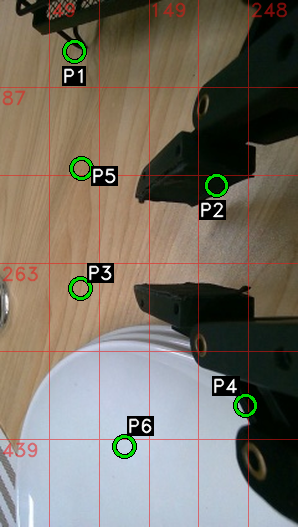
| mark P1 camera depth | 7.1 in. |
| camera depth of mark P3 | 6.8 in. |
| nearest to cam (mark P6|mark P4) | Mark P4. |
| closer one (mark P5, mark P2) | Mark P2. |
